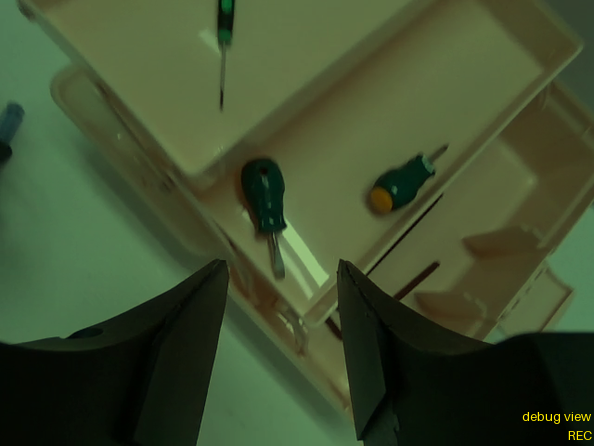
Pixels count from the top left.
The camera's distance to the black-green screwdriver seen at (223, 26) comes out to 246 mm.
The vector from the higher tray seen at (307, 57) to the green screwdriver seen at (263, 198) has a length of 106 mm.
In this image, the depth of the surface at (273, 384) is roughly 404 mm.
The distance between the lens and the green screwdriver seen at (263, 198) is 280 mm.
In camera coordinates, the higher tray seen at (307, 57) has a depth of 256 mm.
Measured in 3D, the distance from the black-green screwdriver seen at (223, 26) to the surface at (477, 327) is 347 mm.
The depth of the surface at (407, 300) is 445 mm.
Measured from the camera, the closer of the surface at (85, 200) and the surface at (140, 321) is the surface at (140, 321).
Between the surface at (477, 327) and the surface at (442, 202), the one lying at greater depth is the surface at (442, 202).
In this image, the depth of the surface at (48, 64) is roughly 426 mm.
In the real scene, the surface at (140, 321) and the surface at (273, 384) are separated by 355 mm, point to point.
